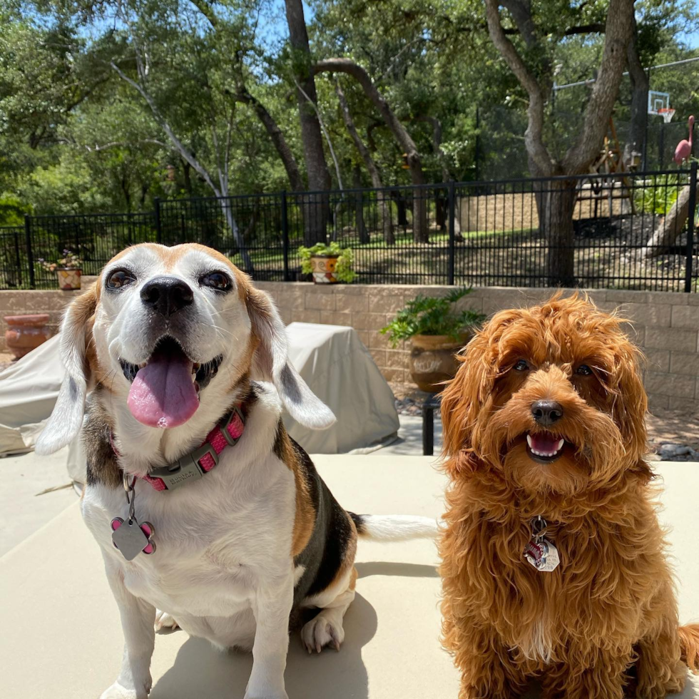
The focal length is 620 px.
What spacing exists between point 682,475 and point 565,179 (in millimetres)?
6049

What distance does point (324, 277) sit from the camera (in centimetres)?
1075

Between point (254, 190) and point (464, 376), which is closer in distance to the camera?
point (464, 376)

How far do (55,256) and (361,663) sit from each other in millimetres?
15577

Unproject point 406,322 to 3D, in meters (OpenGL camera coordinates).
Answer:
(0.85, 0.40, -9.16)

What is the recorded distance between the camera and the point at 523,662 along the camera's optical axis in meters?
1.84

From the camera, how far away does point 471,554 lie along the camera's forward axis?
173 centimetres

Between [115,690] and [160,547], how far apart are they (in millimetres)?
609

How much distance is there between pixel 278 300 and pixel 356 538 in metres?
9.09

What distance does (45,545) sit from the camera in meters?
3.04

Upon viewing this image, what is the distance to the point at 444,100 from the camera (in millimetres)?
25297

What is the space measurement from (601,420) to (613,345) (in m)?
0.23

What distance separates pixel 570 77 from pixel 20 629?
36871 mm

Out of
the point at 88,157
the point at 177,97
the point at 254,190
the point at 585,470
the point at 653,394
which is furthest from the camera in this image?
the point at 254,190

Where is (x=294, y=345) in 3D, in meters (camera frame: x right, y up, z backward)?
(-0.55, 0.04, -6.15)

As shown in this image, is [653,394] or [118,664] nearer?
[118,664]

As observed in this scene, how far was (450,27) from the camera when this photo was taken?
16.6 metres

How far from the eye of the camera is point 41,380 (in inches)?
252

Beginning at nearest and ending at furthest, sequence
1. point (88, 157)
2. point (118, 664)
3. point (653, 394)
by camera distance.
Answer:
point (118, 664)
point (653, 394)
point (88, 157)

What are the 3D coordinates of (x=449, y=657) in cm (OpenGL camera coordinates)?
(35, -109, -220)

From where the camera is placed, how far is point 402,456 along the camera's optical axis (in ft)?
13.6

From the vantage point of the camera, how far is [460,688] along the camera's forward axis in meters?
1.96
